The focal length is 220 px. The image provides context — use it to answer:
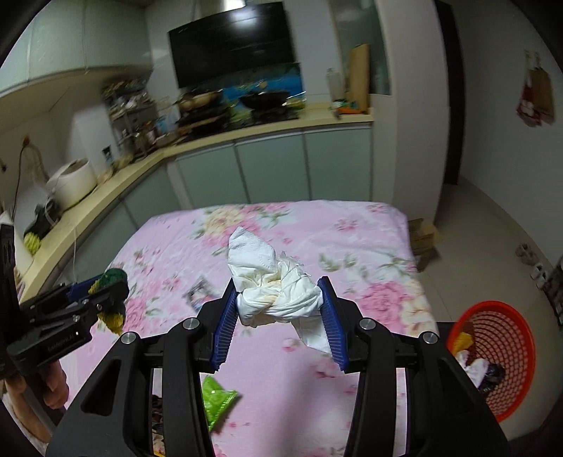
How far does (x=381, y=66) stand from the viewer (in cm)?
69.5

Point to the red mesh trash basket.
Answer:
(507, 351)

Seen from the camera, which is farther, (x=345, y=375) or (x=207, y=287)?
(x=207, y=287)

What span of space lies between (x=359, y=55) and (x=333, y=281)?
1.19 metres

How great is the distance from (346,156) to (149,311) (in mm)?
1146

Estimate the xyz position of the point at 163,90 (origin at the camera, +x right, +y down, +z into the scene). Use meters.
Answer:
(-0.915, -1.106, 1.254)

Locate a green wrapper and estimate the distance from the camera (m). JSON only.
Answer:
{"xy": [216, 401], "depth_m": 0.174}

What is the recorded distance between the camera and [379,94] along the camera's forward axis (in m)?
0.82

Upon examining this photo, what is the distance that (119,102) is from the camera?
0.91 meters

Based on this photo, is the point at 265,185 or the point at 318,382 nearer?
the point at 318,382

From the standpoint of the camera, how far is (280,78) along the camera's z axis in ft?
4.27

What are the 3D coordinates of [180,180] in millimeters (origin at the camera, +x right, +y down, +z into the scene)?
(-599, -304, 1191)

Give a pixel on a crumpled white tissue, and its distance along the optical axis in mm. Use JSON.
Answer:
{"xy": [271, 281], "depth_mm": 111}

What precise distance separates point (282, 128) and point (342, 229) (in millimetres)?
829

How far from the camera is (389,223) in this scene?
0.40 metres

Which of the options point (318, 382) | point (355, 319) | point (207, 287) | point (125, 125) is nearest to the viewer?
point (355, 319)

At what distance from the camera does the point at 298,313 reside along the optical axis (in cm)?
9.7

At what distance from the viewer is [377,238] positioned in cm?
36.6

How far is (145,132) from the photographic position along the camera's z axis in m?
1.17

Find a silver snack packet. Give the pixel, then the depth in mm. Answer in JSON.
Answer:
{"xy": [198, 291], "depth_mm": 292}

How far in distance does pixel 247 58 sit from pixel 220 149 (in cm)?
73.9
